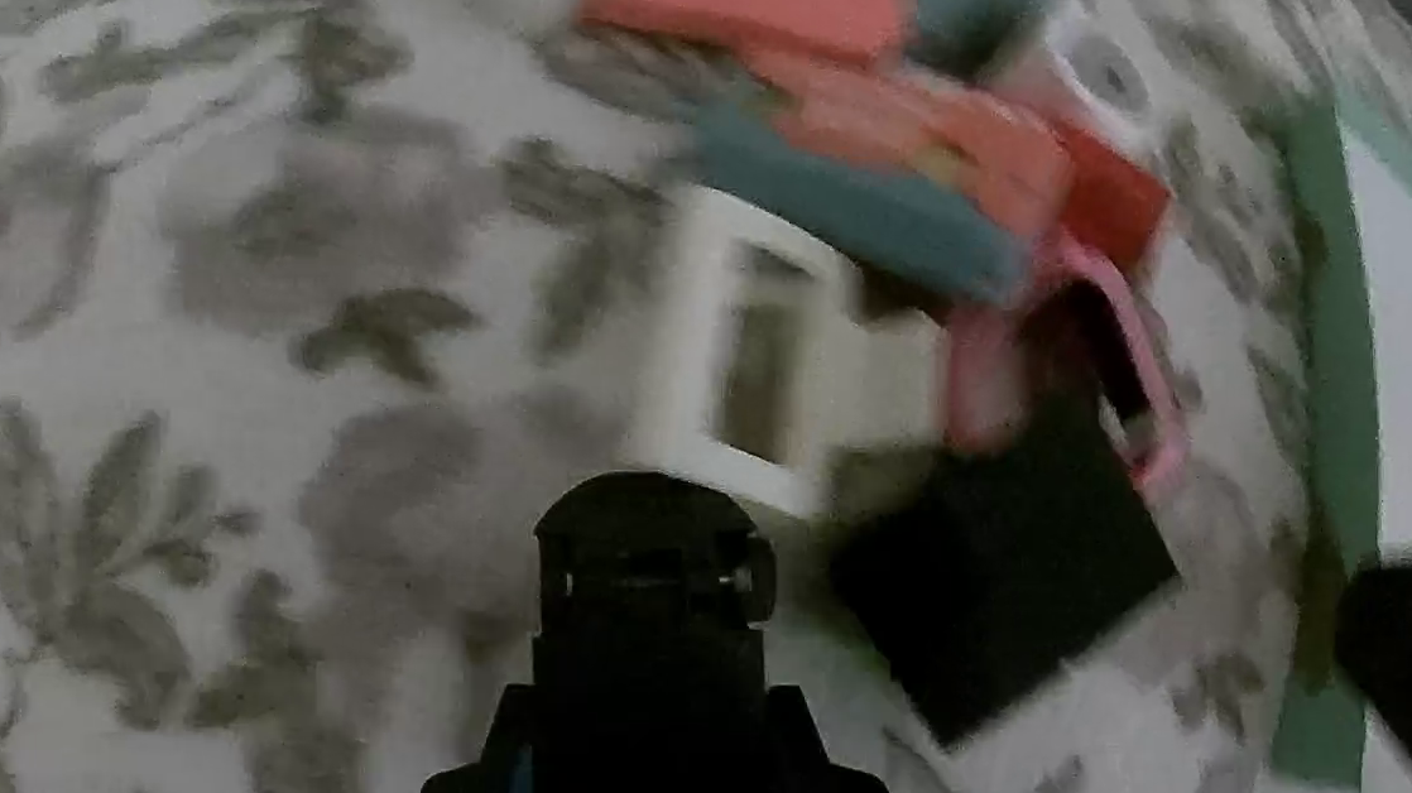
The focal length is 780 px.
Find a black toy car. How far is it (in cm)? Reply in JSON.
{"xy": [649, 716], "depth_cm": 10.3}
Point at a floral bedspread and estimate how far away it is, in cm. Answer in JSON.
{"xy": [56, 350], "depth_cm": 11.6}
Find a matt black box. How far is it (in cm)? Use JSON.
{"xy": [1003, 577], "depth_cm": 10.5}
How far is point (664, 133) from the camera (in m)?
0.134
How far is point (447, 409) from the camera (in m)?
0.122
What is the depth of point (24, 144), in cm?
12.1
